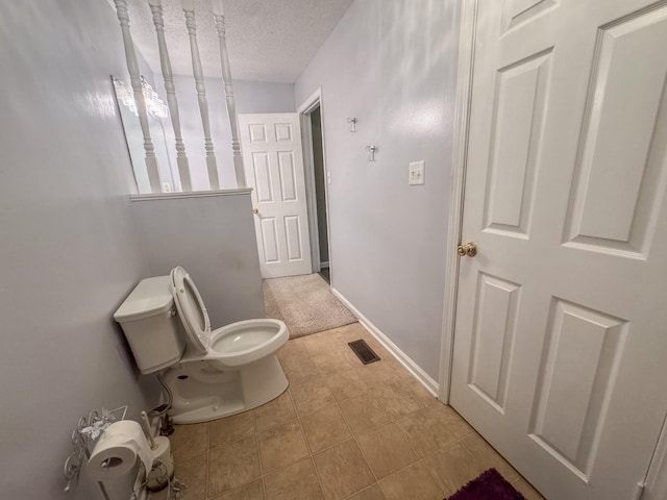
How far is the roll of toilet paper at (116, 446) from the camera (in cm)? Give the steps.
Opposite edges: (87, 461), (153, 461)
Physical size ~ 17.0 cm
Size in pixels = 153 - 87 = 66 px
Focal length ~ 270 px
Distance = focal length * physical size / size in pixels = 270 * 17.0 / 66 = 69.5 cm
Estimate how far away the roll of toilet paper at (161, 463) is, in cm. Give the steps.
Opposite edges: (167, 437), (156, 491)
Physical size ~ 22.5 cm
Size in pixels = sqrt((167 - 156)**2 + (491 - 437)**2) = 55 px
Distance = focal length * physical size / size in pixels = 270 * 22.5 / 55 = 110.5 cm
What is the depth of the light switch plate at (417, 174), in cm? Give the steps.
Opposite edges: (416, 160), (416, 185)
Physical size ~ 13.0 cm
Size in pixels = 185 - 160 = 25 px
Distance = focal length * physical size / size in pixels = 270 * 13.0 / 25 = 140.4 cm
